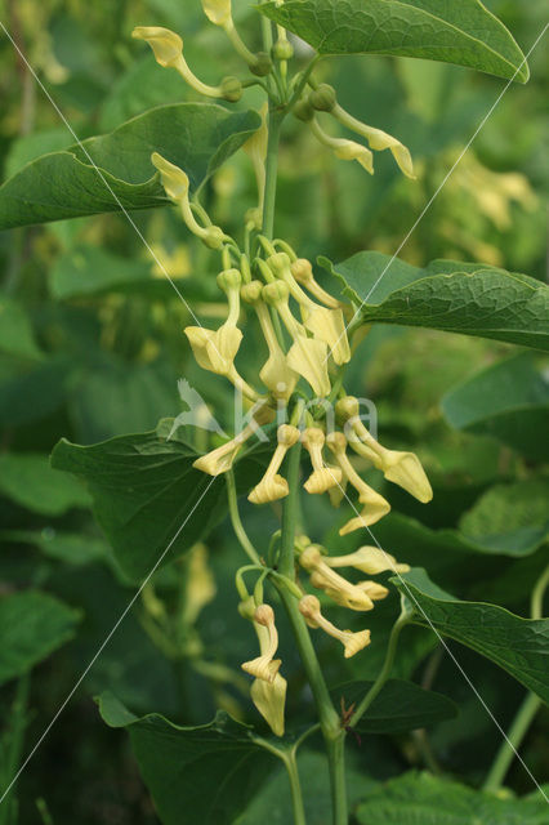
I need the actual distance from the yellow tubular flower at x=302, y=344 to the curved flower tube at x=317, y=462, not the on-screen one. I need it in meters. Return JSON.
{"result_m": 0.030}
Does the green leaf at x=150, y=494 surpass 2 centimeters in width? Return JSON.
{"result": true}
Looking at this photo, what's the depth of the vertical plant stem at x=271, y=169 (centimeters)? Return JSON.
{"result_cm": 37.9}
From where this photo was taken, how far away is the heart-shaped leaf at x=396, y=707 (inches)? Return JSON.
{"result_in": 15.8}
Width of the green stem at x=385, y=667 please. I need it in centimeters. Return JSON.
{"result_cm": 0.2}
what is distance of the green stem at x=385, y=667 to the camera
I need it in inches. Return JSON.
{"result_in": 15.1}
